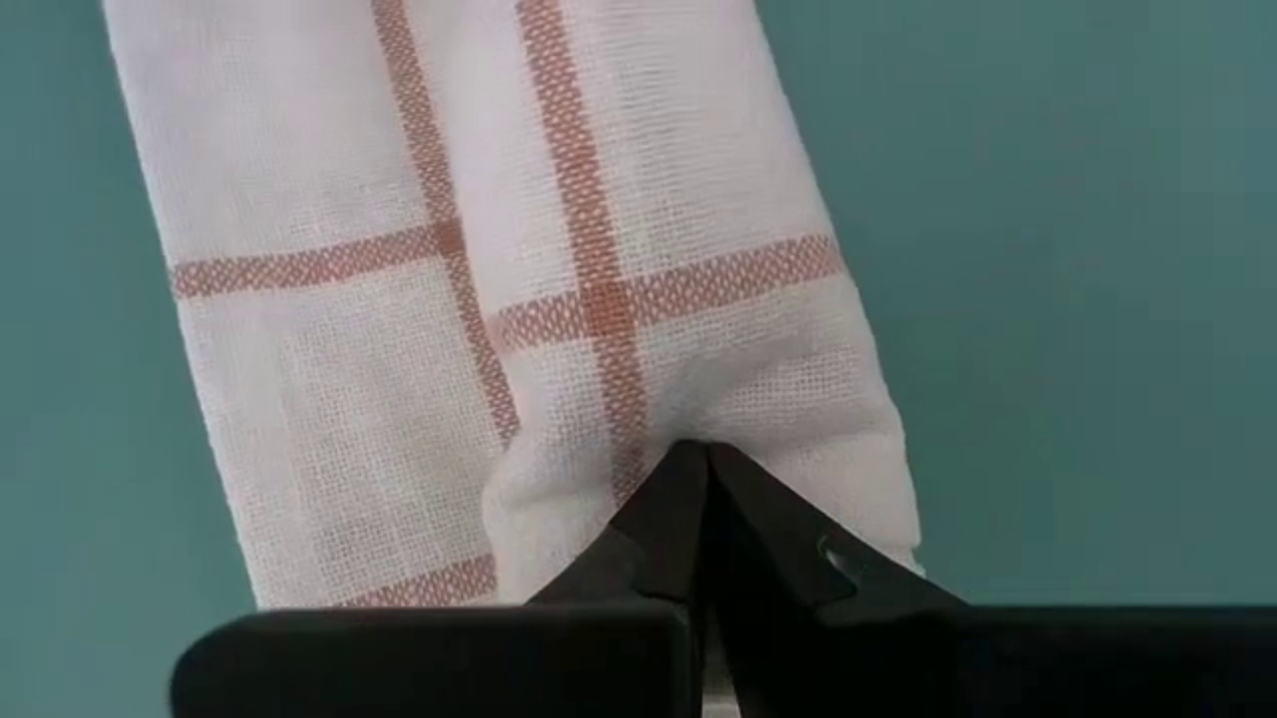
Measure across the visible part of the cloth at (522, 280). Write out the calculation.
True size ≈ 12.1 cm
Opposite edges: (180, 312), (839, 251)
Apparent size = √((839 - 180)² + (312 - 251)²) = 662 px
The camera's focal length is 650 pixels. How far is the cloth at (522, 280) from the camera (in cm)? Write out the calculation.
Depth = focal length · true size / apparent size = 650 · 12.1 / 662 = 11.9 cm
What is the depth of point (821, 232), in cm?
11.5
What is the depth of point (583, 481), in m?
0.11
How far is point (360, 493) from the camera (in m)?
0.12
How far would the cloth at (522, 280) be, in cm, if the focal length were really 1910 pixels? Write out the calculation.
Depth = focal length · true size / apparent size = 1910 · 12.1 / 662 = 34.9 cm
